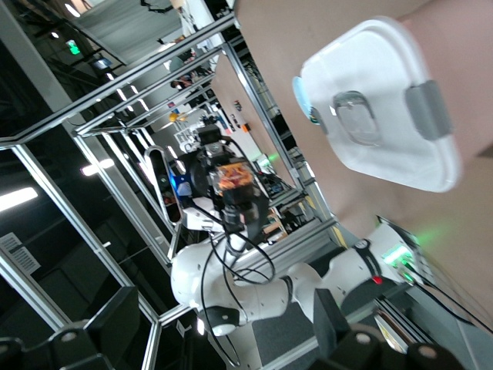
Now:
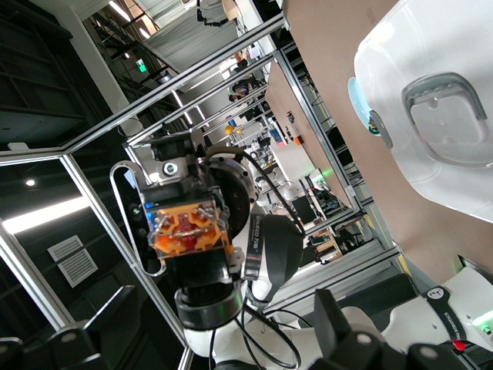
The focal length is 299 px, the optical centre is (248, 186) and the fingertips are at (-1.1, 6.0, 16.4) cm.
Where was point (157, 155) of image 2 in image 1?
[202, 141]
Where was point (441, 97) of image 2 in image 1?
[353, 104]
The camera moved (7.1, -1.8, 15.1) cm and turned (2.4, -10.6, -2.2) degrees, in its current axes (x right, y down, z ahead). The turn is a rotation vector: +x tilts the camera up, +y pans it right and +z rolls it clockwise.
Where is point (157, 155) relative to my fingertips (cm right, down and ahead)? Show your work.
Match in image 1: (202, 141)
Lens distortion: small
With the camera's turn undone = (202, 141) rotated by (-2.4, 10.6, 2.2) degrees = (259, 154)
Parallax in x = 259 - 157 = 102 px
Pixels from centre = 259 - 248 = 11 px
Depth = (focal length * move right - pixels from centre * move ahead) / parallax = (299 * 7.1 - 11 * 15.1) / 102 = (2122.9 - 166.1) / 102 = 1956.8 / 102 = 19.2 cm
Right of the camera = (x - centre x) * depth / focal length = (157 - 248) * 19.2 / 299 = -5.8 cm
Down from the camera = (y - centre y) * depth / focal length = (155 - 186) * 19.2 / 299 = -2.0 cm
From the fingertips = (right, down, depth) - fingertips = (-5.8, -2.0, 19.2) - (-1.1, 6.0, 16.4) = (-4.7, -8.0, 2.8) cm
Would the fingertips close on that exact spot? no
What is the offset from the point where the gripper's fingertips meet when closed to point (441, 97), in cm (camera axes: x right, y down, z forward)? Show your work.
Match in image 1: (353, 104)
Lens distortion: small
With the camera's turn undone = (353, 104) rotated by (-2.4, 10.6, 2.2) degrees = (422, 116)
Parallax in x = 422 - 441 = -19 px
Pixels from centre = 422 - 248 = 174 px
Depth = (focal length * move right - pixels from centre * move ahead) / parallax = (299 * 7.1 - 174 * 15.1) / (-19) = (2122.9 - 2627.4) / (-19) = -504.5 / (-19) = 26.6 cm
Right of the camera ≈ 17.4 cm
Down from the camera ≈ -8.0 cm
From the fingertips = (right, down, depth) - fingertips = (17.4, -8.0, 26.6) - (-1.1, 6.0, 16.4) = (18.5, -14.0, 10.2) cm
Would the fingertips close on that exact spot? no
